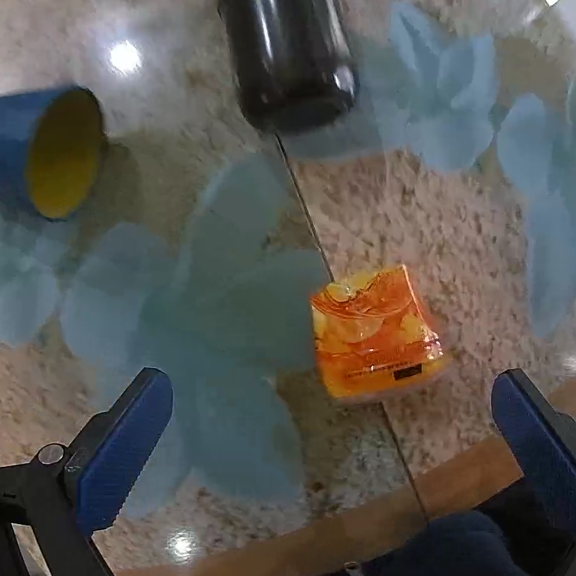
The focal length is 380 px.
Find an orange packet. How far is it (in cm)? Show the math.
Position in the image: (377, 341)
Edge pixels: (358, 273), (388, 390)
Span in the image = sqrt((388 - 358)**2 + (390 - 273)**2) = 121 px
True span ~ 5.5 cm
Depth = focal length * true span / span in the image = 380 * 5.5 / 121 = 17.3 cm
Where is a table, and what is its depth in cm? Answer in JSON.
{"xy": [471, 248], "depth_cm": 24.1}
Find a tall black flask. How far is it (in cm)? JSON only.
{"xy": [284, 15], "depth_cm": 16.2}
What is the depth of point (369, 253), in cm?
22.8
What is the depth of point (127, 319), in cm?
19.9
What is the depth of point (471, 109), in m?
0.249
